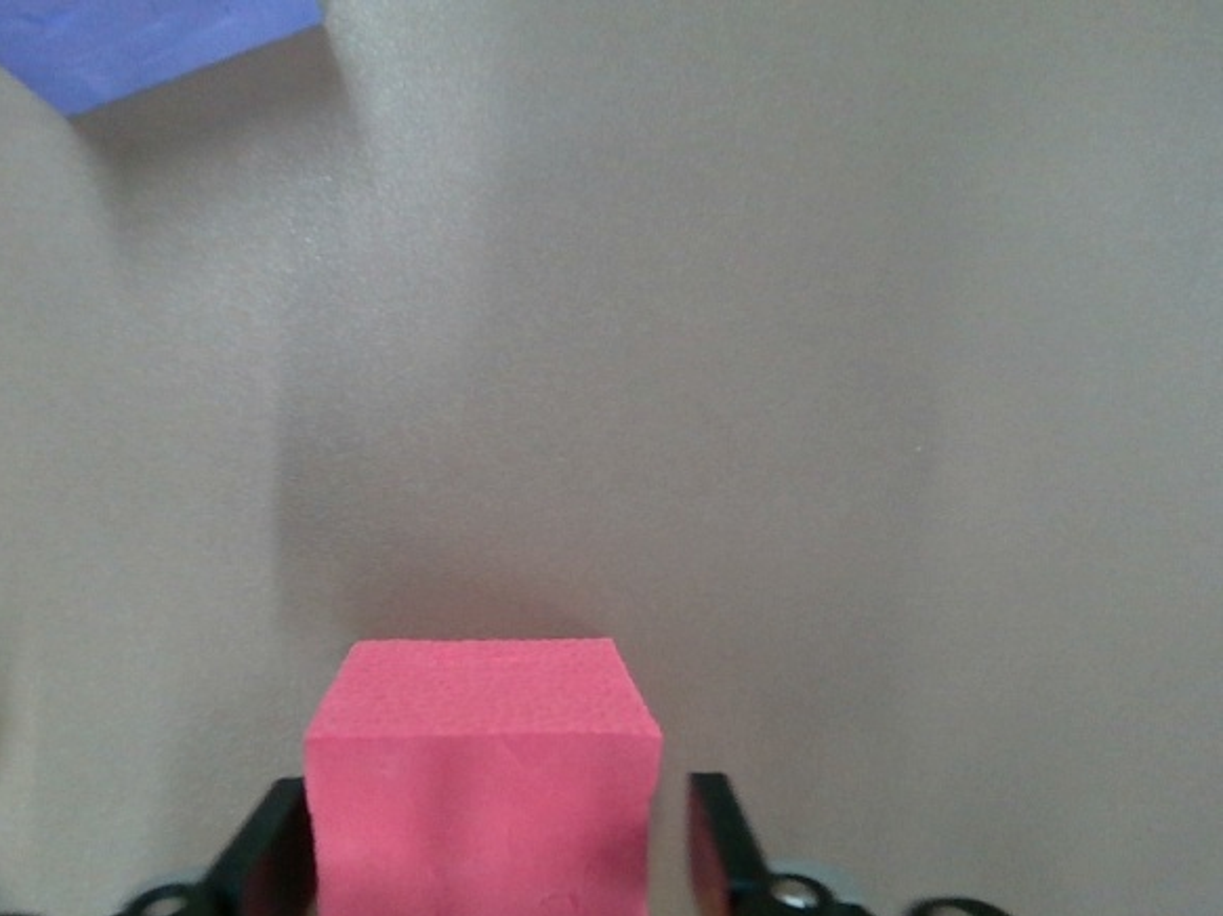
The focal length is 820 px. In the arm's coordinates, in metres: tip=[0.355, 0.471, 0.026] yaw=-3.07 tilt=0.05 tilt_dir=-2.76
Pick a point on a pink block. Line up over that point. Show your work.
Pink block: pixel (482, 772)
Going straight down, the gripper lands at: (501, 803)
Gap right in the image: about -0.003 m
Gap up in the image: about 0.020 m
Image right, in the arm's axes = (cos(yaw), sin(yaw)) = (cos(-3.07), sin(-3.07)) = (-0.997, -0.072)
Image up, in the arm's axes = (-sin(yaw), cos(yaw)) = (0.072, -0.997)
Move = gap right * image right + gap up * image up = -0.003 * (-0.997, -0.072) + 0.020 * (0.072, -0.997) = (0.004, -0.020) m
Goal = tip + move = (0.355, 0.471) + (0.004, -0.020) = (0.359, 0.451) m
Length of the move = sqrt(0.004^2 + (-0.020)^2) = 0.02040 m
Lined up before moving (within 0.02 m)? 0.02040 >= 0.02, so no
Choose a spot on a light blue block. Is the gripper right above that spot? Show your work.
Light blue block: pixel (85, 53)
Going straight down, the gripper lands at: (501, 803)
Gap right in the image: about -0.078 m
Gap up in the image: about 0.149 m
Image right, in the arm's axes = (cos(yaw), sin(yaw)) = (cos(-3.07), sin(-3.07)) = (-0.997, -0.072)
Image up, in the arm's axes = (-sin(yaw), cos(yaw)) = (0.072, -0.997)
Move = gap right * image right + gap up * image up = -0.078 * (-0.997, -0.072) + 0.149 * (0.072, -0.997) = (0.088, -0.143) m
Goal = tip + move = (0.355, 0.471) + (0.088, -0.143) = (0.443, 0.328) m
Length of the move = sqrt(0.088^2 + (-0.143)^2) = 0.168 m
Lined up (within 0.02 m)? 0.168 >= 0.02, so no
